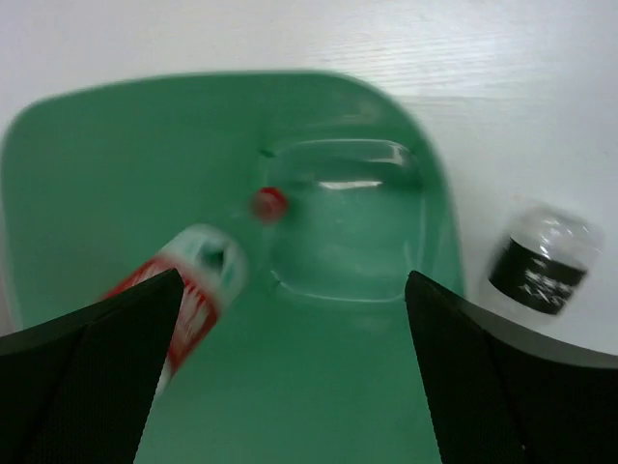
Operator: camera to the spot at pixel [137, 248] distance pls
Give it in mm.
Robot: 257 millimetres
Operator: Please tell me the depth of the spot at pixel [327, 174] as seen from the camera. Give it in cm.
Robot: 37.4 centimetres
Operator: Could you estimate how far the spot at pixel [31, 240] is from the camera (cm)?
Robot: 20.4 centimetres
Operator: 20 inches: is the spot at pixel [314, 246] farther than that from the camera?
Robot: no
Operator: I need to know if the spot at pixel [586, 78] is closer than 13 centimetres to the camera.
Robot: no
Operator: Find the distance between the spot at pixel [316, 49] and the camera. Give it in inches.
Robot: 14.4 inches
